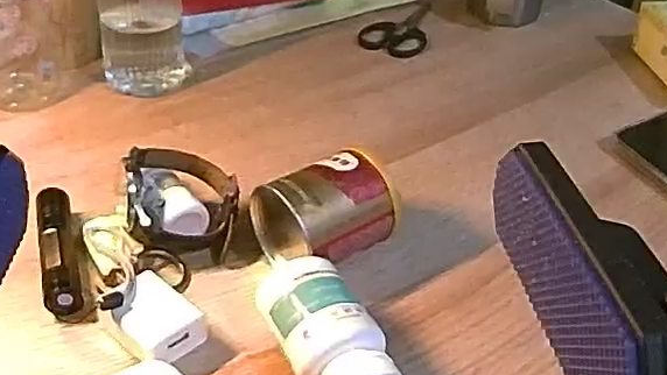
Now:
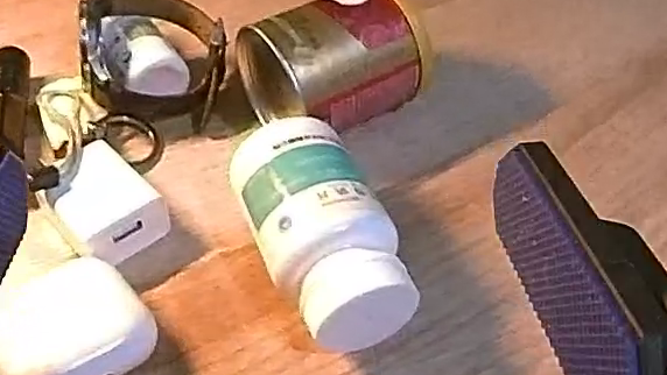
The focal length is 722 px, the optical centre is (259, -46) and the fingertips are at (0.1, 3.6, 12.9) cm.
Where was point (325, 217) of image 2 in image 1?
[337, 328]
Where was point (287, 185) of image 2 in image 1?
[307, 307]
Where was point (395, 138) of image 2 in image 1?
[369, 269]
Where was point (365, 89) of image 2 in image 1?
[352, 234]
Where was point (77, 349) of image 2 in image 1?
out of view
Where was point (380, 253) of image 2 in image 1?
[375, 352]
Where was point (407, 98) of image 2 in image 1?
[380, 239]
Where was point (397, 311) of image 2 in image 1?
out of view
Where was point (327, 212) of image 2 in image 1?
[338, 325]
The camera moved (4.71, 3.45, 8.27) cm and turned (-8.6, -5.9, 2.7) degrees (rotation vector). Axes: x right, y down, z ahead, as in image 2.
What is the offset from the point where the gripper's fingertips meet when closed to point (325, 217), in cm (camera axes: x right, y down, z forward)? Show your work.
Match in image 1: (337, 328)
Lens distortion: too large to triangulate
Estimated depth ≈ 20.4 cm
Right of the camera ≈ 2.0 cm
Down from the camera ≈ 7.8 cm
Offset = (right, down, depth) − fingertips = (2.0, 7.8, 20.4) − (0.1, 3.6, 12.9) = (1.9, 4.2, 7.5) cm
Between the fingers? no
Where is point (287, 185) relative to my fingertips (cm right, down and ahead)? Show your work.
Match in image 1: (307, 307)
Lens distortion: large, but it has little effect on this depth
With the camera's turn undone = (307, 307) rotated by (8.6, 5.9, -2.7) degrees = (391, 180)
Disparity in x = 391 − 287 = 104 px
Pixels from centre = 391 − 259 = 132 px
Depth = (focal length × move right − pixels from centre × move ahead) / disparity = (722 × 4.71 − 132 × 8.27) / 104 = (3400.62 − 1091.64) / 104 = 2308.98 / 104 = 22.2 cm
Right of the camera ≈ 0.9 cm
Down from the camera ≈ 7.4 cm
Offset = (right, down, depth) − fingertips = (0.9, 7.4, 22.2) − (0.1, 3.6, 12.9) = (0.8, 3.8, 9.3) cm
Between the fingers? no
